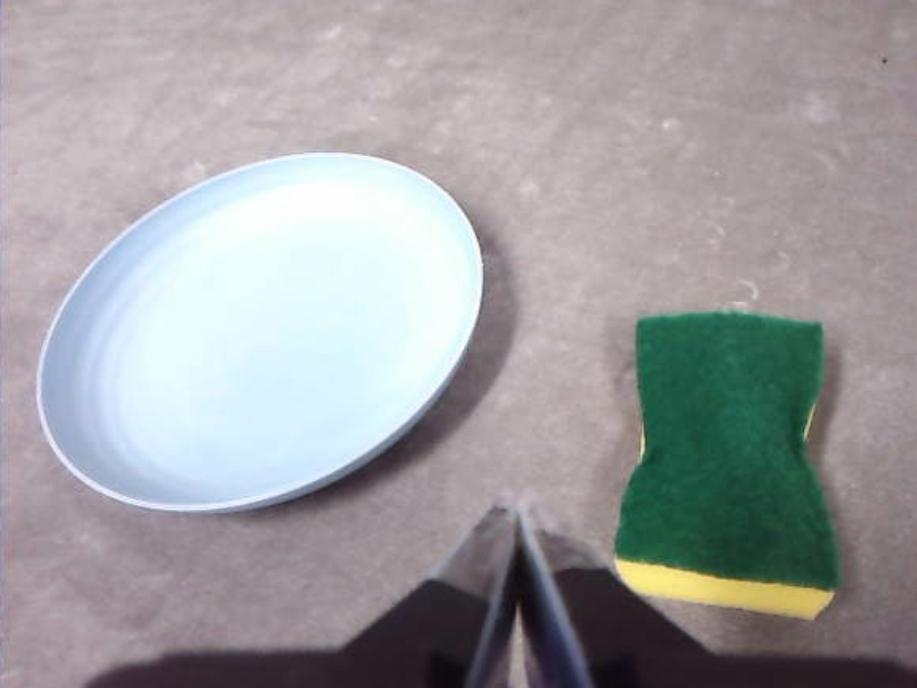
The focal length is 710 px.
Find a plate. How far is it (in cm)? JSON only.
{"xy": [272, 326], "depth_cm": 33.3}
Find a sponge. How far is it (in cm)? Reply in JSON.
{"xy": [723, 517], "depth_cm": 22.8}
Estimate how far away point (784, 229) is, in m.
0.332
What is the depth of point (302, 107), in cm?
43.8
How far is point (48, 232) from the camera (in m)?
0.405
